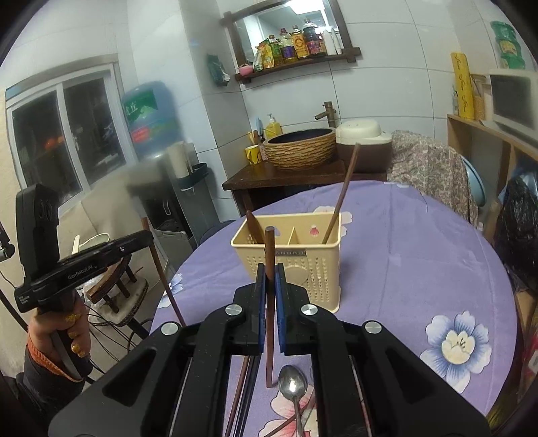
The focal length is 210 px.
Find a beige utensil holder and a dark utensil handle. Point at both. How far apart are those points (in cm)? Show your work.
Beige utensil holder: at (291, 259), depth ~ 25.2 cm
Dark utensil handle: at (253, 226), depth ~ 31.3 cm
Offset in the image plane ~ 6.4 cm
Depth offset = 31.3 - 25.2 = 6.1 cm
Total distance = sqrt(offset in the image plane**2 + depth offset**2) = sqrt(6.4**2 + 6.1**2) = 8.8 cm
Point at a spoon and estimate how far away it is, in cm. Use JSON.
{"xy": [292, 387], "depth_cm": 20.3}
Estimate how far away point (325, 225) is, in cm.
28.7
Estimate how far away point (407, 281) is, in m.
0.297
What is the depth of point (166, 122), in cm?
89.0
